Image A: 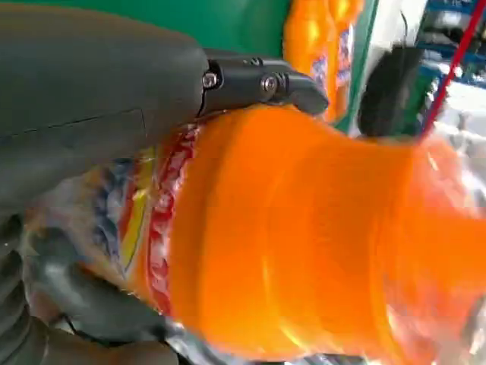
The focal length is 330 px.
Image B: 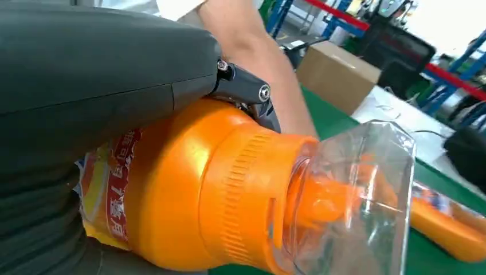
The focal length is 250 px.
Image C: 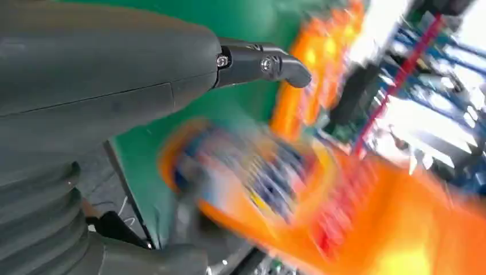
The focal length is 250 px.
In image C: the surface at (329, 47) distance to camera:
0.48 metres
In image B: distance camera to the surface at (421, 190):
0.41 metres
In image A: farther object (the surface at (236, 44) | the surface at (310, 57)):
the surface at (310, 57)
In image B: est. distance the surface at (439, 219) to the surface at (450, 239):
0.03 metres
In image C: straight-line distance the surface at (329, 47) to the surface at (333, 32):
0.03 metres
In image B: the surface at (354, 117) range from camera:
0.68 metres
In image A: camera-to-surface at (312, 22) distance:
0.47 metres
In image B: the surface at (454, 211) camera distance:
0.39 metres
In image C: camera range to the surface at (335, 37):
0.48 metres
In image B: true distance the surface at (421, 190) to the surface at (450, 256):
0.11 metres
